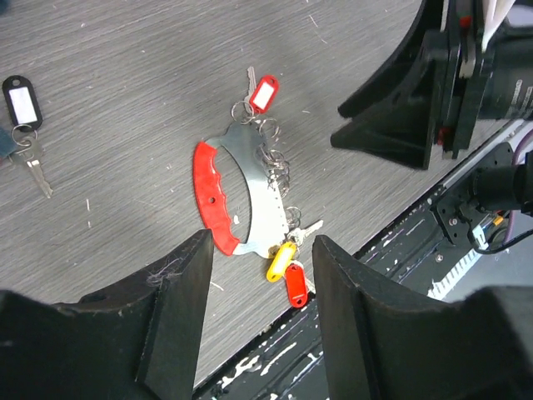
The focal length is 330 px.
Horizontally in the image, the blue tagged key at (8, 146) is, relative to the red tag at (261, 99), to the left.
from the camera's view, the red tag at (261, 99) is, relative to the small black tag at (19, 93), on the right.
